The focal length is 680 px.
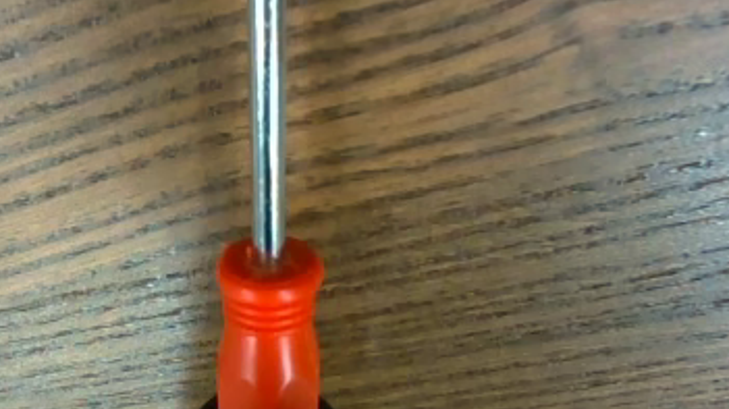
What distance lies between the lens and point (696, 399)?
8.5 centimetres

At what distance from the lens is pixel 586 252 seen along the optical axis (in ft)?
0.24

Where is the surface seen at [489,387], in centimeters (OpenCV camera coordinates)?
(1.5, 2.2, 8.3)

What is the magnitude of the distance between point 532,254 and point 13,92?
55 mm

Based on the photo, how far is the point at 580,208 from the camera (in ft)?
0.23

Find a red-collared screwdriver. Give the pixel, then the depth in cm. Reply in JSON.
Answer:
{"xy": [268, 341], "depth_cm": 6.2}

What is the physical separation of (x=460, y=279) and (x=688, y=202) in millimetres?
23

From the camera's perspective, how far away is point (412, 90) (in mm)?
64

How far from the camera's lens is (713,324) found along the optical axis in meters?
0.08

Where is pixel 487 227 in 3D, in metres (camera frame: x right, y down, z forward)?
(0.012, 0.002, 0.072)

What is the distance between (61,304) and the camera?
0.07 meters

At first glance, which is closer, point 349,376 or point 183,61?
point 183,61

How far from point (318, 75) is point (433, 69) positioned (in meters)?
0.01

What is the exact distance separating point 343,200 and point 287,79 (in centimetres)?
1.4

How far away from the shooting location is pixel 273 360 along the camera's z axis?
63 millimetres

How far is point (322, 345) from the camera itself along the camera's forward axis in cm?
7.9
